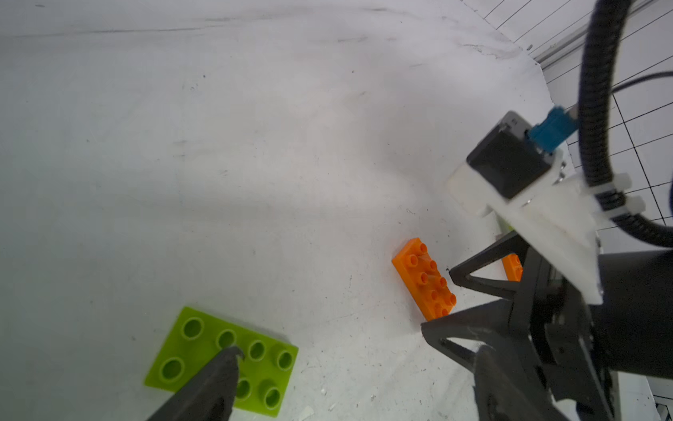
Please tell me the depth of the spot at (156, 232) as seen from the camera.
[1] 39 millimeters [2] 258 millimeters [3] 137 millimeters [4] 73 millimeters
[3]
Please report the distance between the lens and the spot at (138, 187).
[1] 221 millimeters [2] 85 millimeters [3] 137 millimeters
[3]
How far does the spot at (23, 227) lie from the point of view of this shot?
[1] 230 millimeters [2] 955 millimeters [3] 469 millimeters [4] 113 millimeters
[4]
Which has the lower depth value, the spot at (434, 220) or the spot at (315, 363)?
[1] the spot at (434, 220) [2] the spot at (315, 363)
[2]
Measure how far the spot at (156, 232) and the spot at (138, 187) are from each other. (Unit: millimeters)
23 millimeters
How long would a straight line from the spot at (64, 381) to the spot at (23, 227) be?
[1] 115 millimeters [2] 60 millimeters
[2]
